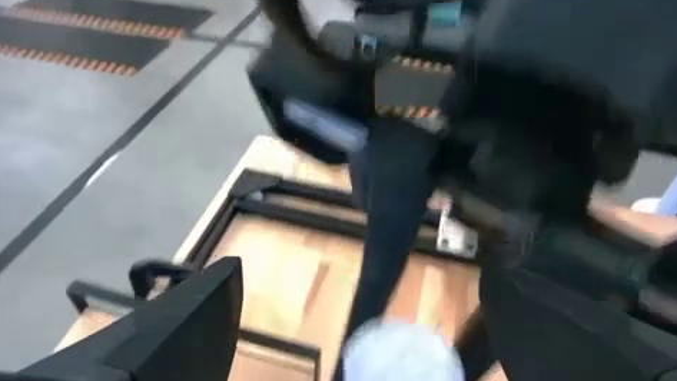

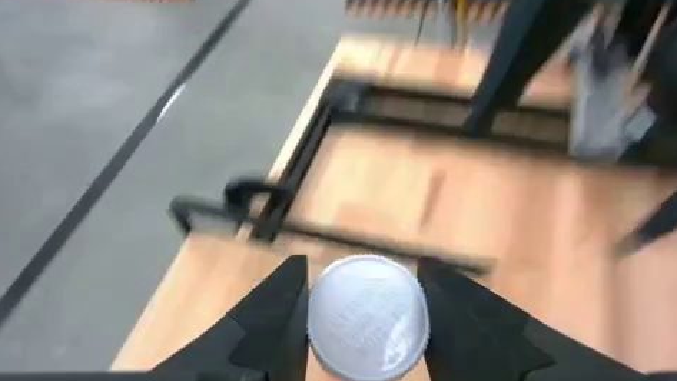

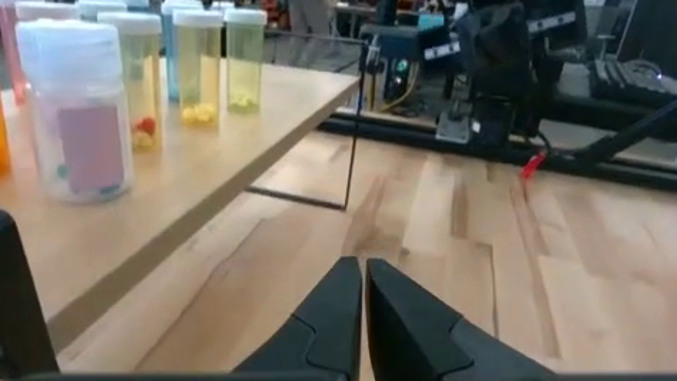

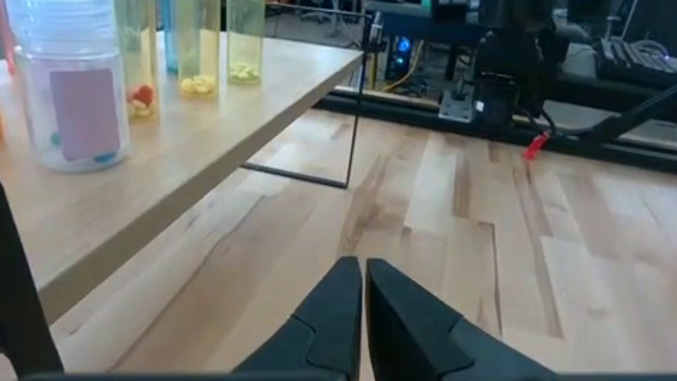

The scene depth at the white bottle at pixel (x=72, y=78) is 171 mm.
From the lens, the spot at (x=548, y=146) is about 819 mm away.
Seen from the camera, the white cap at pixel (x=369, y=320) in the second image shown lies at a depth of 92 mm.
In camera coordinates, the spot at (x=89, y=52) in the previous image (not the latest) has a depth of 171 mm.
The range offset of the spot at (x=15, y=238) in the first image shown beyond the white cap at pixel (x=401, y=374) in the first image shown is 1576 mm.
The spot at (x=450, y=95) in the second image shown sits 580 mm from the camera.
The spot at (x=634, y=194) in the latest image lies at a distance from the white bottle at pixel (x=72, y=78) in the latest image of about 702 mm.
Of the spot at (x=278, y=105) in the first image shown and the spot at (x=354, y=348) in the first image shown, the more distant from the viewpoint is the spot at (x=278, y=105) in the first image shown.
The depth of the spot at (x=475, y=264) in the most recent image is 459 mm.
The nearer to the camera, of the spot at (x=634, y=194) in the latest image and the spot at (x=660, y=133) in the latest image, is the spot at (x=634, y=194) in the latest image.
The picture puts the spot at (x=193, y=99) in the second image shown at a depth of 1991 mm.
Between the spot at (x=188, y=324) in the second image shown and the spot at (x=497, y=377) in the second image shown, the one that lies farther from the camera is the spot at (x=188, y=324) in the second image shown.
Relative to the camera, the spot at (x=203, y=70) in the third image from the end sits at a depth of 2112 mm.
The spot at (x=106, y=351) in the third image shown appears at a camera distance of 328 mm.
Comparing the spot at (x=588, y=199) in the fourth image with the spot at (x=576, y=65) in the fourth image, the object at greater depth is the spot at (x=576, y=65) in the fourth image.
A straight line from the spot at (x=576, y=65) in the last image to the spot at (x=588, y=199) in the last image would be 714 mm long.
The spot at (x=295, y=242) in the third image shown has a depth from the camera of 487 mm.
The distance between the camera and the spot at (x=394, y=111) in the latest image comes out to 831 mm.
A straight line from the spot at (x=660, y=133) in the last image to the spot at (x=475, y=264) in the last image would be 749 mm long.
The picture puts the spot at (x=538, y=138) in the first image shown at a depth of 142 mm.
